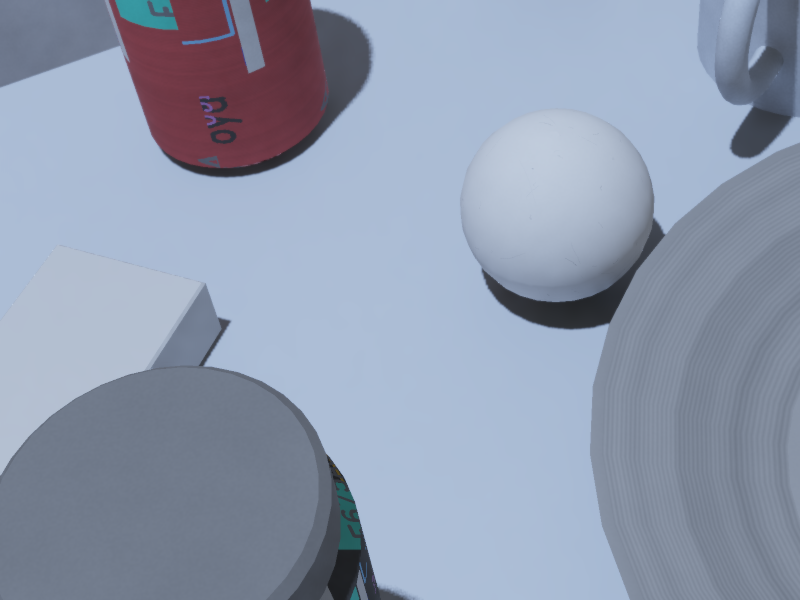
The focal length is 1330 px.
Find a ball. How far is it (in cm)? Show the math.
Position in the image: (557, 205)
Endpoints: (460, 205), (653, 205)
Size in pixels = 653 - 460 = 193 px
Actual size ~ 5.5 cm
Depth = focal length * actual size / size in pixels = 1330 * 5.5 / 193 = 37.9 cm
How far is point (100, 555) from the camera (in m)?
0.23
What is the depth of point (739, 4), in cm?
38.3
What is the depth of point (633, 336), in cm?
36.9
